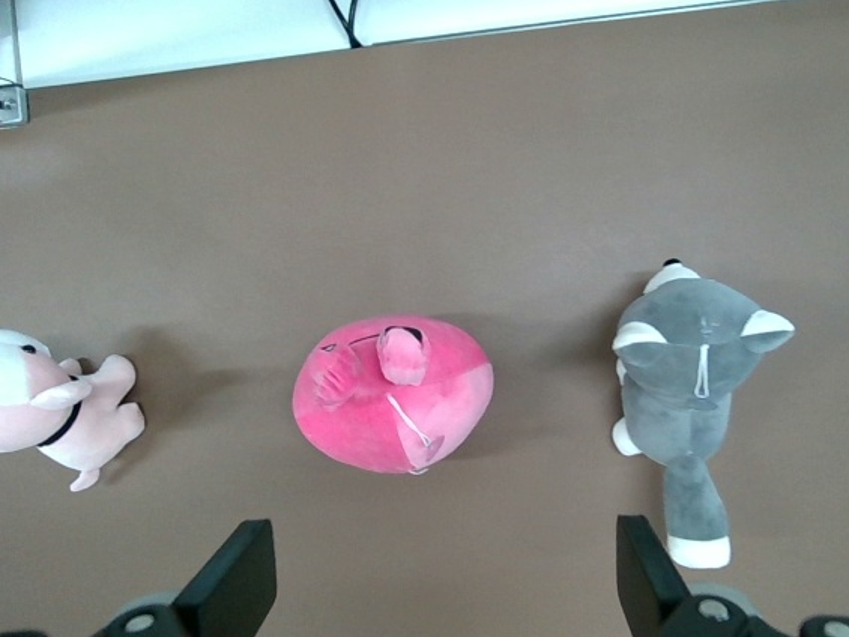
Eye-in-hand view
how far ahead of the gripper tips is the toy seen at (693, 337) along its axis 29.7 cm
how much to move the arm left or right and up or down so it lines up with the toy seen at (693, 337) 17.9 cm right / 0.9 cm up
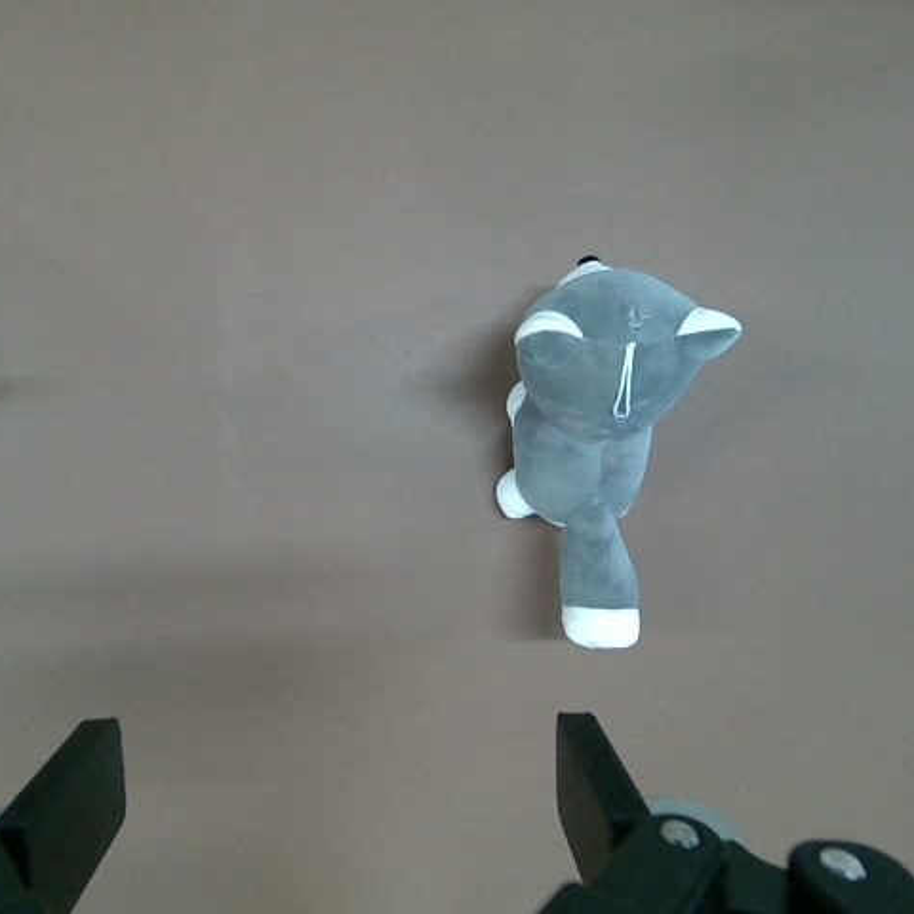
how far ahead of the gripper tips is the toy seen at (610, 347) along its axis 30.2 cm
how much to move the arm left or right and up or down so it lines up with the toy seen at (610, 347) 15.0 cm right / 9.5 cm up
